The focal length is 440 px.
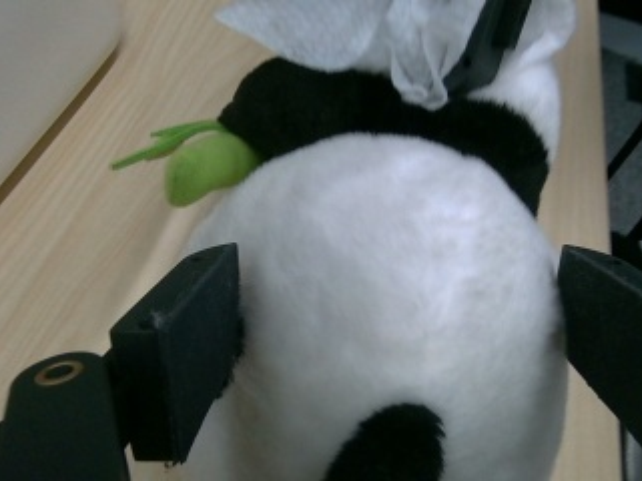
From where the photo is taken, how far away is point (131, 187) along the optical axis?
0.244 m

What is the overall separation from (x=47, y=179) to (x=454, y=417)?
0.247 metres

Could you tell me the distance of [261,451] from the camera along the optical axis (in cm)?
10.7

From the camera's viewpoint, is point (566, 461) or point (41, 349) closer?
point (566, 461)

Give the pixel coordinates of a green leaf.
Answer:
(201, 165)

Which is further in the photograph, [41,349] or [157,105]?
[157,105]

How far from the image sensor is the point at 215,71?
28.7 centimetres

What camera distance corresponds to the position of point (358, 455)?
3.80 inches

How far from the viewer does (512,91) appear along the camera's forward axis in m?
0.128

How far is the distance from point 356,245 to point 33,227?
0.656ft

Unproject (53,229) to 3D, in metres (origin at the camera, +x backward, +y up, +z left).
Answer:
(-0.231, 0.006, 0.135)

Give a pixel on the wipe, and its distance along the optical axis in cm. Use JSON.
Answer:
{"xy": [356, 31], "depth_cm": 12.4}

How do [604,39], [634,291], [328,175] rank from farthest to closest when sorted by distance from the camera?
1. [604,39]
2. [328,175]
3. [634,291]

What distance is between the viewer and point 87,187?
24.3 centimetres

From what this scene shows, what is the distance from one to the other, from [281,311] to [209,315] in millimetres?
17

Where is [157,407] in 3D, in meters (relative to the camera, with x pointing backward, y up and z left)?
(-0.067, -0.025, 0.024)

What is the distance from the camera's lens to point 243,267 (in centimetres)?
10.3

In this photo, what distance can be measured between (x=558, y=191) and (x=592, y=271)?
197mm

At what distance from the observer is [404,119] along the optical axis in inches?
5.15
